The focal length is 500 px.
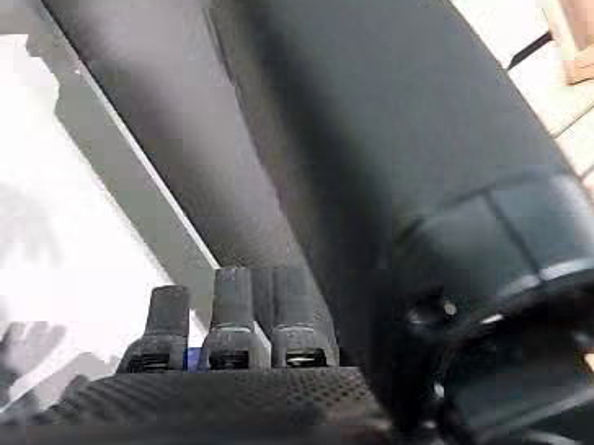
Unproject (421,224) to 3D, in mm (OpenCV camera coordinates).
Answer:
(13, 0, 53)

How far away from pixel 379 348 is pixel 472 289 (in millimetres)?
14

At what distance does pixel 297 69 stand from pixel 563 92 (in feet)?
1.788

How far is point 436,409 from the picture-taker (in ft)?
0.195

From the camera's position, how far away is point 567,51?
53.0 cm

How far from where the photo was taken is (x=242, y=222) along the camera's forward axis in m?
0.621

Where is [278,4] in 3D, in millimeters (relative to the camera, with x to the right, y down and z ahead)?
(-3, -32, 73)

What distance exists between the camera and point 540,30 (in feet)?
1.695

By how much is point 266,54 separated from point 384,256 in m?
0.036

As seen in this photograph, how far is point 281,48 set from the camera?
0.071m

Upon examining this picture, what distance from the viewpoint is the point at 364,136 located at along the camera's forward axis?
0.198 ft

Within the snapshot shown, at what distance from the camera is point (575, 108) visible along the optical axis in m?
0.491

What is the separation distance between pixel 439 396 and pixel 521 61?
0.523 metres

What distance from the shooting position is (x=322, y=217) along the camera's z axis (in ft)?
0.210

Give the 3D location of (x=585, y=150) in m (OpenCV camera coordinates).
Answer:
(0.244, -0.061, 0.431)

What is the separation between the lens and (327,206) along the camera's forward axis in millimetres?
63

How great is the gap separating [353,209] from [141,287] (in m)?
0.664

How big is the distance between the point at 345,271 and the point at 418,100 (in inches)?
0.88
